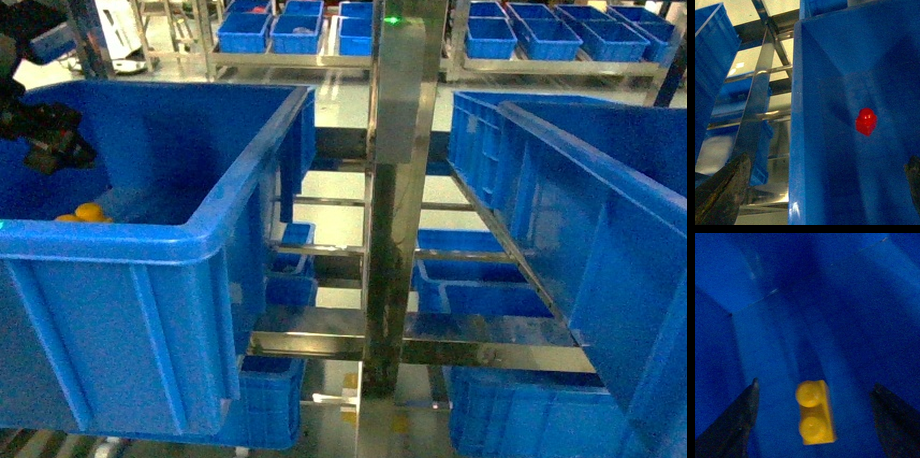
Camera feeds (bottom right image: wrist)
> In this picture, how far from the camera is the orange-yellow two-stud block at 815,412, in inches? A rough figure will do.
roughly 8 inches
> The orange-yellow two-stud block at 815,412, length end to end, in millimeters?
roughly 65 millimeters
